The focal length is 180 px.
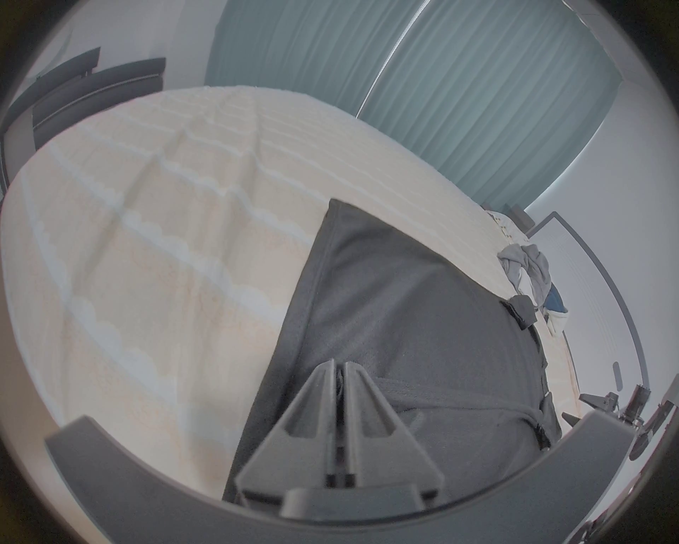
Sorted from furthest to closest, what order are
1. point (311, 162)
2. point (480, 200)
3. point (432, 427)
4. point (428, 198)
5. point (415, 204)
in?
point (480, 200)
point (428, 198)
point (415, 204)
point (311, 162)
point (432, 427)

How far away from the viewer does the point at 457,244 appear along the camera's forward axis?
33.6 cm

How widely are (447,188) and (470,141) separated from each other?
0.860m

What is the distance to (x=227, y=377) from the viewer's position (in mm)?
83

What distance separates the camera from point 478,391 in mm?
139

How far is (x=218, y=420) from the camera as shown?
68 millimetres

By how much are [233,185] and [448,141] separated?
161.9 centimetres

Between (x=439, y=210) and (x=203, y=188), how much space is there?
1.566ft

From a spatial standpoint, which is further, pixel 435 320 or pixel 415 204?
pixel 415 204

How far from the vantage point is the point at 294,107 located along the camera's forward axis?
484mm

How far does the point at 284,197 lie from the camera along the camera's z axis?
0.184 m

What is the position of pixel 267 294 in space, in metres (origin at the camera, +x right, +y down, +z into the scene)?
(-0.049, 0.016, 0.121)

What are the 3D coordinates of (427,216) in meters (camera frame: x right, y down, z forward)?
(0.181, -0.113, 0.341)

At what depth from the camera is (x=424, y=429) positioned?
100 mm

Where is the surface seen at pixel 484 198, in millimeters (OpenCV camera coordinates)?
(1327, -668, 1324)

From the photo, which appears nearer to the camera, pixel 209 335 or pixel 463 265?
pixel 209 335

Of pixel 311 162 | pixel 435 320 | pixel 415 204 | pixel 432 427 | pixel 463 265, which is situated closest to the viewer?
pixel 432 427

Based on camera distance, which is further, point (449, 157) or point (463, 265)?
point (449, 157)

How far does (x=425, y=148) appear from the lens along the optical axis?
1.191 meters

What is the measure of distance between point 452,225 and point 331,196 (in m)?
0.335

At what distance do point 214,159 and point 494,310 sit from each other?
453 mm

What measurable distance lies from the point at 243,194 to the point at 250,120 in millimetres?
256

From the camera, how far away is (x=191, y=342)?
8.2 centimetres
